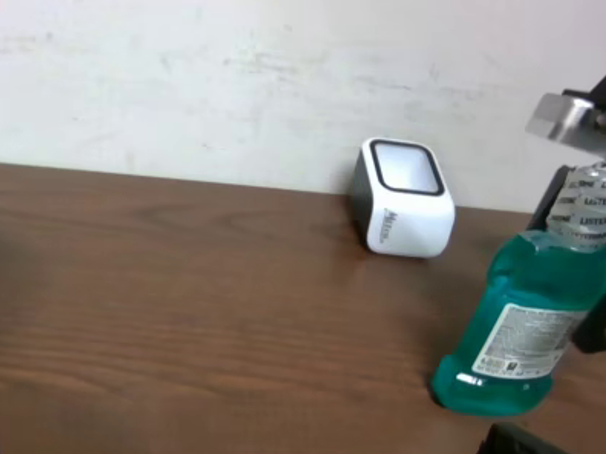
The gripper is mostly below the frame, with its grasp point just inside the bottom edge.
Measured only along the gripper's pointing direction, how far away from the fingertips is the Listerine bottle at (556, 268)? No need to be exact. about 7in
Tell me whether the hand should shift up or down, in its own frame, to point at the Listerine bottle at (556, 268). down
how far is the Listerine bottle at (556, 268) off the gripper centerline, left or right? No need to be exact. right 7in
